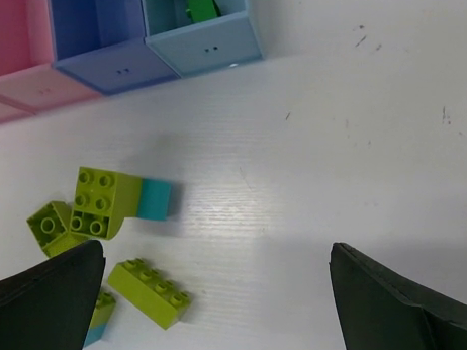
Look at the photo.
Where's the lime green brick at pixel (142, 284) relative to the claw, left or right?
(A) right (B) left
(B)
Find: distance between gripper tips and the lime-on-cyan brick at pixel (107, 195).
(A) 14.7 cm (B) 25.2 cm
(A)
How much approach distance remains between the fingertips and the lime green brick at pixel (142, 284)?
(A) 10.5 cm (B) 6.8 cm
(B)
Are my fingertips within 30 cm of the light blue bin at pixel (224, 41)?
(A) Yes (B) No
(A)
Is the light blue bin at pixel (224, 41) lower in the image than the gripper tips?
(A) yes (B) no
(B)
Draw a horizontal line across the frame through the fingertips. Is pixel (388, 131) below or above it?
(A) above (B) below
(A)
